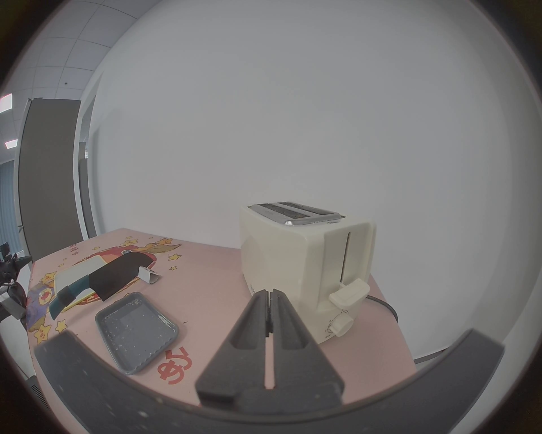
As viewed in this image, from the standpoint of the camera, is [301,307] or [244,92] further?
[244,92]

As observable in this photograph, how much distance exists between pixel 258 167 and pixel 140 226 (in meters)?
0.667

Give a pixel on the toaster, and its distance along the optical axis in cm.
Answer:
(288, 255), 12.5 cm

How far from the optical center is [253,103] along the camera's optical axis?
341 millimetres

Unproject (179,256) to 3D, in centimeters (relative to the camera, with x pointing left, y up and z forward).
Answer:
(27.6, -11.8, 39.1)

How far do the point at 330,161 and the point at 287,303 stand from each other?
1.117 ft

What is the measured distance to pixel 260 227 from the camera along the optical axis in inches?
6.68

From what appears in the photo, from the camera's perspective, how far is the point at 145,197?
1.719 ft

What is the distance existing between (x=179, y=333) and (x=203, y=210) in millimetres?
359

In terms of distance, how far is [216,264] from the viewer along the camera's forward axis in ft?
1.177

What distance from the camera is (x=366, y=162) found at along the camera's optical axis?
0.993ft

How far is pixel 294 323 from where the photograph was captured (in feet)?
0.202

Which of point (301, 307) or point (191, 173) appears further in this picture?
point (191, 173)

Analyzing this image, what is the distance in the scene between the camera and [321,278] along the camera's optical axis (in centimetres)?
12.4

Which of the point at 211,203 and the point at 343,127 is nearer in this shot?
the point at 343,127

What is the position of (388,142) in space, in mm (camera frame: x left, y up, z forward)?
(-289, 184, 275)

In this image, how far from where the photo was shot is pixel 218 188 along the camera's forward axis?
0.419 metres

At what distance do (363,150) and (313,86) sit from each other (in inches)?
8.32
